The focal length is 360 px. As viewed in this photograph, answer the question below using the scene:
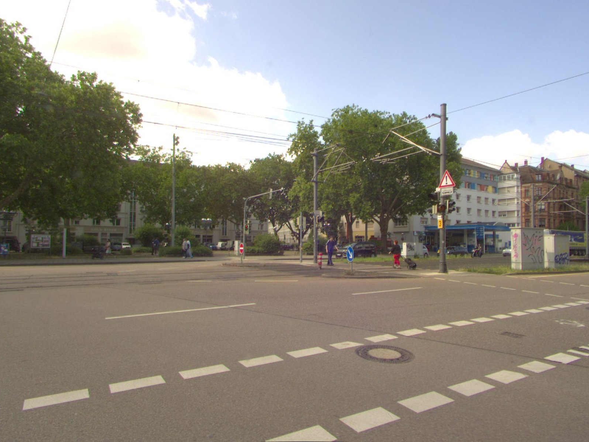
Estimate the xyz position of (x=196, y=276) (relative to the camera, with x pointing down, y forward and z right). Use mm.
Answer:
(2099, 14403, -3870)

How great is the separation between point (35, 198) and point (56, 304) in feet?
121

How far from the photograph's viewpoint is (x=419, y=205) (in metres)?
47.9

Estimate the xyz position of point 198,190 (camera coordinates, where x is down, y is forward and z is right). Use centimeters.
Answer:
(-517, 6479, -1704)

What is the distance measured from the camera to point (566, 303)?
9.46m

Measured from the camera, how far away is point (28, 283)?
11465 millimetres

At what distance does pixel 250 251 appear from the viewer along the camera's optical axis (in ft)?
130

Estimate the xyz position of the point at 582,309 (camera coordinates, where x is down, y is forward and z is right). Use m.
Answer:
(2.08, 8.73, 7.11)

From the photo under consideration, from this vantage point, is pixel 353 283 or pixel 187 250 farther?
pixel 187 250

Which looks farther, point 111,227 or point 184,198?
point 111,227

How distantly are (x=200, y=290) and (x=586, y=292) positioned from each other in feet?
40.5

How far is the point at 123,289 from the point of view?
10.4 metres

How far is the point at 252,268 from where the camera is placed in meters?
19.5

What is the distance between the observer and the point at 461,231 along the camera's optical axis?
78.2 m

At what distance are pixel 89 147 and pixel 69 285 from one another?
27.2 m

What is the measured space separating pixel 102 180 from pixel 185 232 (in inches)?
506

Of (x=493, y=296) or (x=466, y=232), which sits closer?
(x=493, y=296)

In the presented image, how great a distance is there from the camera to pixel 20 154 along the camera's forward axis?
26.7 m

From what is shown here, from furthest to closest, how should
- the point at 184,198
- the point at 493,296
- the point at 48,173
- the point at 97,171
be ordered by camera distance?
1. the point at 184,198
2. the point at 48,173
3. the point at 97,171
4. the point at 493,296

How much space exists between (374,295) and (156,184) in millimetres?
58197

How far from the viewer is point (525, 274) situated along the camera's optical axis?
654 inches

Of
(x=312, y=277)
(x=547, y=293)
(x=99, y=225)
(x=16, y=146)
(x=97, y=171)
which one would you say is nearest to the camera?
(x=547, y=293)

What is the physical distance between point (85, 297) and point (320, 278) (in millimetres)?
7782
